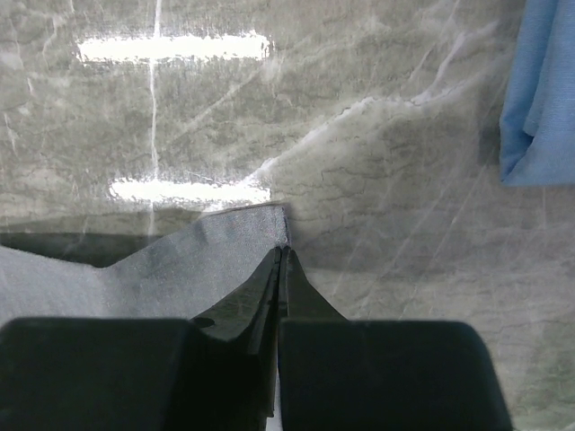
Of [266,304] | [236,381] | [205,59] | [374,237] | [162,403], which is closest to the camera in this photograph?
[162,403]

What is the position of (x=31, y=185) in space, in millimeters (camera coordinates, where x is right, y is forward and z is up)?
(-117, 156, 13)

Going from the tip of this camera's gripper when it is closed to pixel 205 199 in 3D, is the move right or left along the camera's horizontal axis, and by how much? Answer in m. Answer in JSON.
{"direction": "left", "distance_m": 0.032}

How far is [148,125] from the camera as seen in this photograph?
5.35 inches

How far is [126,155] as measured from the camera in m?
0.143

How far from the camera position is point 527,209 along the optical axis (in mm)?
130

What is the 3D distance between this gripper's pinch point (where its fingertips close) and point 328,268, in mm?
21

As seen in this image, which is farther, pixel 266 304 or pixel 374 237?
pixel 374 237

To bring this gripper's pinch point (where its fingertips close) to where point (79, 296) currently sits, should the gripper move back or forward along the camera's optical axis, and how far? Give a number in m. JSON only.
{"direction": "forward", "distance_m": 0.031}

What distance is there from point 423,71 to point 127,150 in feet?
0.378

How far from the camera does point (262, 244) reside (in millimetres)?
152

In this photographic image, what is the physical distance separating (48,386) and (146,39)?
12.3 centimetres

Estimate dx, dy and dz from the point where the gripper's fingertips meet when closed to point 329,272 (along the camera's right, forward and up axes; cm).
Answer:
(2.0, 0.5, -0.7)

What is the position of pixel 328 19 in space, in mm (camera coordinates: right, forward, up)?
(11, 112, 62)

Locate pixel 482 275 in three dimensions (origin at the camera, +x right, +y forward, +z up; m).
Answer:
(0.077, 0.144, -0.025)

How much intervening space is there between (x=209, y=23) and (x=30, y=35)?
6.8 cm

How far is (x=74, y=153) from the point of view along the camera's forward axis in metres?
0.146

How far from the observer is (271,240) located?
150 mm

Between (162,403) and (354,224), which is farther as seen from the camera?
(354,224)

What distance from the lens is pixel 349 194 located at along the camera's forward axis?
137 mm

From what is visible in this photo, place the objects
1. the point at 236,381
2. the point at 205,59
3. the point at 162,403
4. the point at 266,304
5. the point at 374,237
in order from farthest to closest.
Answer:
the point at 374,237, the point at 205,59, the point at 266,304, the point at 236,381, the point at 162,403

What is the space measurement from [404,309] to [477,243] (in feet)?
0.140

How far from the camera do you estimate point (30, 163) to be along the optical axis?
0.495 feet

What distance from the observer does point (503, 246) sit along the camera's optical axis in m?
0.138

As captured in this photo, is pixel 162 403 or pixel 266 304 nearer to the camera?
pixel 162 403

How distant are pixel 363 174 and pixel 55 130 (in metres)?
0.125

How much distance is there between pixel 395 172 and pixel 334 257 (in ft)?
0.144
